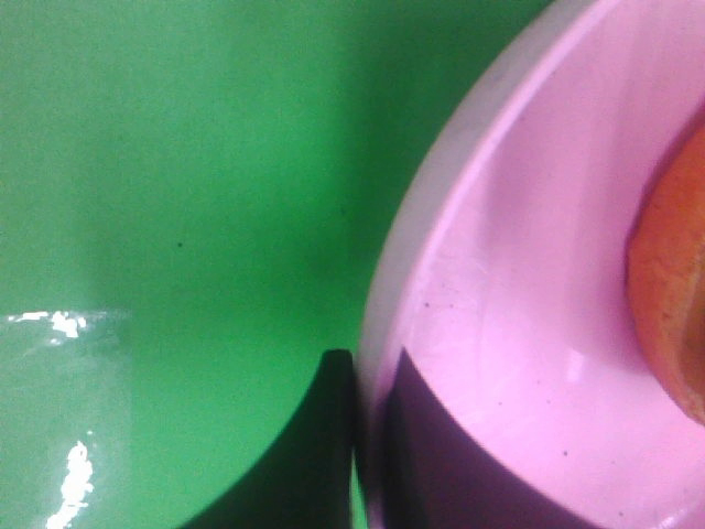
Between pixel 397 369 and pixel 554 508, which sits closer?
pixel 554 508

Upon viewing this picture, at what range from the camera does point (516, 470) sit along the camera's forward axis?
0.146 m

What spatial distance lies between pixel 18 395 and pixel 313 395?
0.091 meters

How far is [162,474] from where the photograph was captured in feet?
0.512

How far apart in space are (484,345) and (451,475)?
0.216 feet

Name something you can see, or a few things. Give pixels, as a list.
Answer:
- pink plate [508, 330]
- burger [674, 277]

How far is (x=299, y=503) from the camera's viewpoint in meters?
0.062

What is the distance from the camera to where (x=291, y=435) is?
81 mm

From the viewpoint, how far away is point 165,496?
15.8cm

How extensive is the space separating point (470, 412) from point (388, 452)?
4.8 centimetres

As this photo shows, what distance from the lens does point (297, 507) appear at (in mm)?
61

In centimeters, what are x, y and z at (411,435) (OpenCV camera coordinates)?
(0.9, 2.9, 8.3)

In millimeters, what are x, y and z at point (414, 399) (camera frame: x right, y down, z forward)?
(10, 27, 94)

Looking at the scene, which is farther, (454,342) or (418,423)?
(454,342)

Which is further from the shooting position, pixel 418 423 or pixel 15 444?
pixel 15 444

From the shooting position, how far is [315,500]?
6.3 centimetres

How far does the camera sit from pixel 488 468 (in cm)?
7.6
